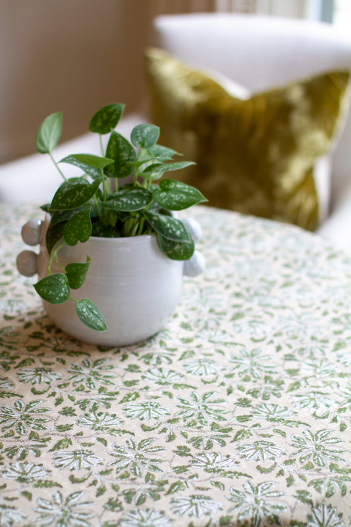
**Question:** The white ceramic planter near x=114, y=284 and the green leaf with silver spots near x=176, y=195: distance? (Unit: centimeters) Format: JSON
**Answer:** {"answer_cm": 11.9}

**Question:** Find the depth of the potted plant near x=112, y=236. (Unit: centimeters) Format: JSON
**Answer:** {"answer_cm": 89.1}

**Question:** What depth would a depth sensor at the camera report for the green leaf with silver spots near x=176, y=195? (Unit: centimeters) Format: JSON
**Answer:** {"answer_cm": 86.5}

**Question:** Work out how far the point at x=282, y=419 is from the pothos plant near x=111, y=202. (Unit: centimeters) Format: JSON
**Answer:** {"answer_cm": 28.8}

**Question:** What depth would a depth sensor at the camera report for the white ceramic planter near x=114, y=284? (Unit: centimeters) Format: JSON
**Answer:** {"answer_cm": 88.3}

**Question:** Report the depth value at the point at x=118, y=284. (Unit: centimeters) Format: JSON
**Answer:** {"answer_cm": 88.3}

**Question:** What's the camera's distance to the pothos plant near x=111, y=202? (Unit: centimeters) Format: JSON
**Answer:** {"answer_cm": 85.8}

